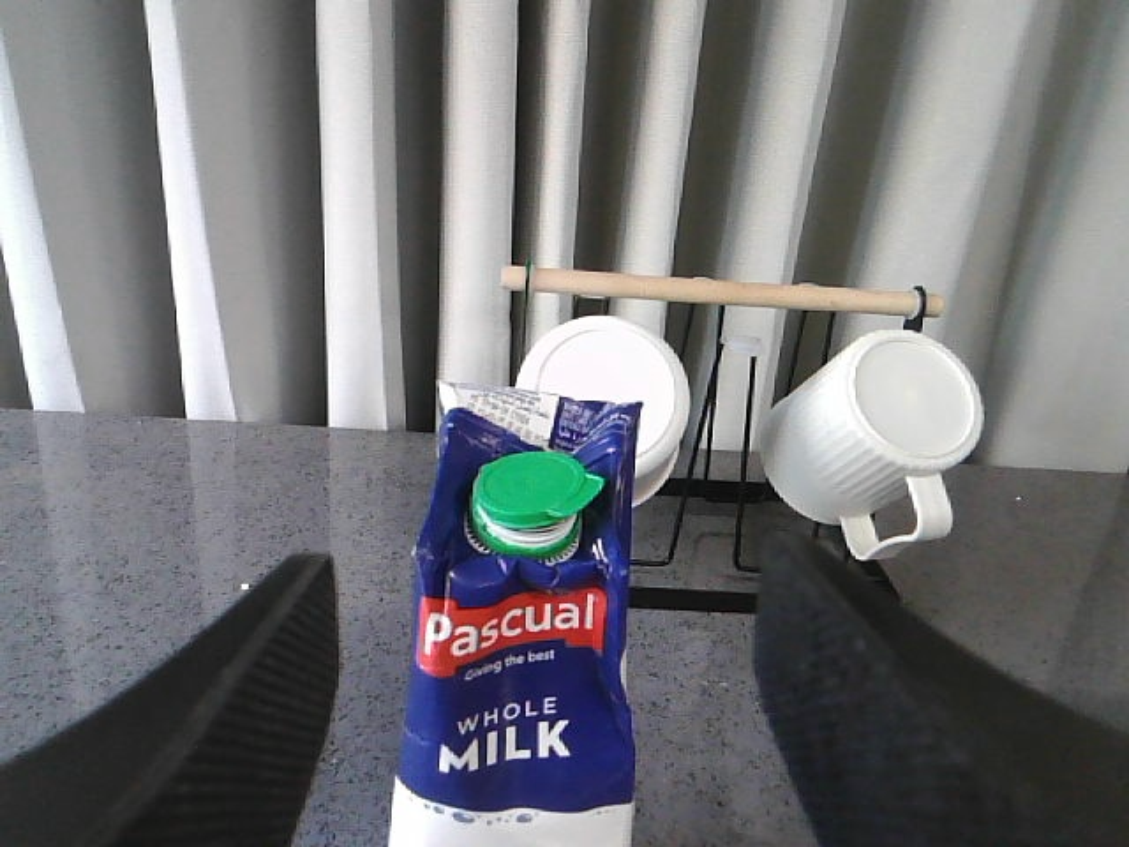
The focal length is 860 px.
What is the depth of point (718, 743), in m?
0.407
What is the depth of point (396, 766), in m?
0.383
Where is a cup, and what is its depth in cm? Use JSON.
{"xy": [888, 415], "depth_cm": 42.3}
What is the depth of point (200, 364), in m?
0.650
